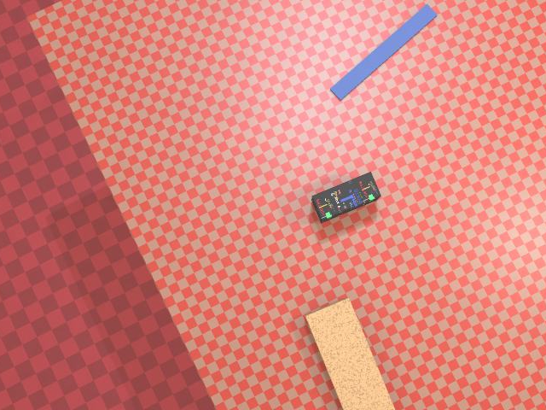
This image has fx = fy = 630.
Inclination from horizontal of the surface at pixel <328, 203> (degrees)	0°
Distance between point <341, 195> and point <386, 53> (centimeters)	25.2cm
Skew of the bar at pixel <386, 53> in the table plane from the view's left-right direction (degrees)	42°
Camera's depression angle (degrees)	83°
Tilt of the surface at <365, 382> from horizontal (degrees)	0°
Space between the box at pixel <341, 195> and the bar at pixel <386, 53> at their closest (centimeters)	12.9cm
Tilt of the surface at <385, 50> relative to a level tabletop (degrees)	0°
